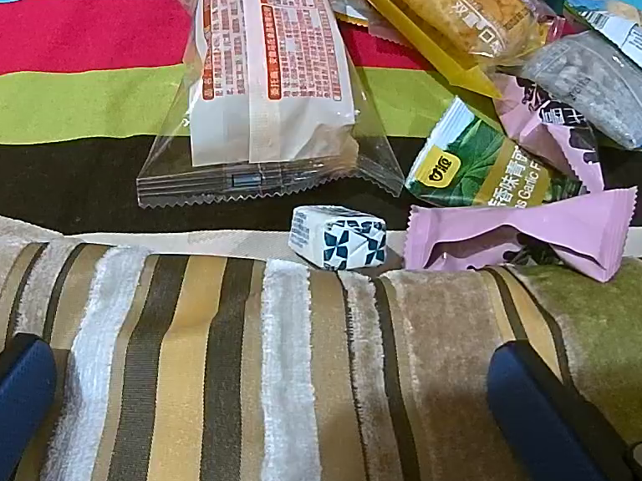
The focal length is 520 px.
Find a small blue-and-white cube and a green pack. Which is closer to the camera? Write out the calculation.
Small blue-and-white cube: at (337, 237), depth: about 13.9 cm
Green pack: at (481, 176), depth: about 17.9 cm
Depths: 13.9 < 17.9
Closer to the camera: small blue-and-white cube
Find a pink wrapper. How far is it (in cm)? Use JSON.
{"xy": [518, 240], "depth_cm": 13.8}
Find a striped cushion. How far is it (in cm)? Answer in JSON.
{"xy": [196, 409], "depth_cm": 9.2}
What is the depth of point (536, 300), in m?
0.115
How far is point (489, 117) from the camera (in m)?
0.208
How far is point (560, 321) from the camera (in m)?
0.109
